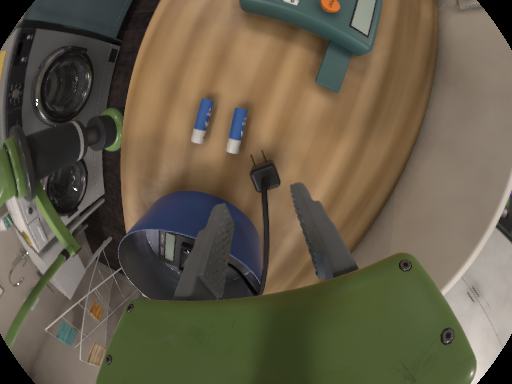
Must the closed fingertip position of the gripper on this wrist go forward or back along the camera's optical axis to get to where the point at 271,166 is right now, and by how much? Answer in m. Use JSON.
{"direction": "forward", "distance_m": 0.026}

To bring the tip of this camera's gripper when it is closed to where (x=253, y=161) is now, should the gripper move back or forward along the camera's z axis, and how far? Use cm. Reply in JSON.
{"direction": "forward", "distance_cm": 4.0}

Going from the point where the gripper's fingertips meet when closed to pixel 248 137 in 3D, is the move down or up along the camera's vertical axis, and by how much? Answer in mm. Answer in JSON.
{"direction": "up", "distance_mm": 68}

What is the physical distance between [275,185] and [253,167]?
0.103 ft

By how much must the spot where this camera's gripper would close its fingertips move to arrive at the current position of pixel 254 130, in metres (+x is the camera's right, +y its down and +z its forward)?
(-0.005, -0.075, 0.041)

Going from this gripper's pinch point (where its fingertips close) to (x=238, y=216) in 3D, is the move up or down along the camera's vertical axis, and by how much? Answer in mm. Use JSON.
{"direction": "down", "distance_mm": 23}

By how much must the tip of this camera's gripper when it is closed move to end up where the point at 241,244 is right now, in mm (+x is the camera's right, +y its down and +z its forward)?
(-19, 48, 33)

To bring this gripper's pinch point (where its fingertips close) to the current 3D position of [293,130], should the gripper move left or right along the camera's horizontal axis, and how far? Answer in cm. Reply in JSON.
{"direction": "right", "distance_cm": 3.8}

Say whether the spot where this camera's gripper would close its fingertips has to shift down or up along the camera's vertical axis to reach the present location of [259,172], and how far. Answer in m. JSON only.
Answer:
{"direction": "up", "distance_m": 0.026}

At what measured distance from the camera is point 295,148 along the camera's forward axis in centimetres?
19.6

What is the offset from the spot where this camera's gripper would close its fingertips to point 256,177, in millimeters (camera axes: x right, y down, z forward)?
(-3, -21, 29)

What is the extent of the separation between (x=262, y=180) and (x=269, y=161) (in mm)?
33

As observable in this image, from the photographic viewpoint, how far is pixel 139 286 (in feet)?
0.67

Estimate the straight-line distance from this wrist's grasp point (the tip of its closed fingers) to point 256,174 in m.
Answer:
0.04

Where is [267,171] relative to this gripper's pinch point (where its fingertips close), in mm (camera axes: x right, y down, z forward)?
(8, -27, 26)

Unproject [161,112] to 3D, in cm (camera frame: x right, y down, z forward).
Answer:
(-11.3, -9.5, 17.5)

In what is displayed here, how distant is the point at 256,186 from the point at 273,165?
27mm

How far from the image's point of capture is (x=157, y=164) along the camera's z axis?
0.668 ft

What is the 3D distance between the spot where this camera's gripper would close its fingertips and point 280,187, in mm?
78

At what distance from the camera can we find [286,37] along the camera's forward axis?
13.8 cm
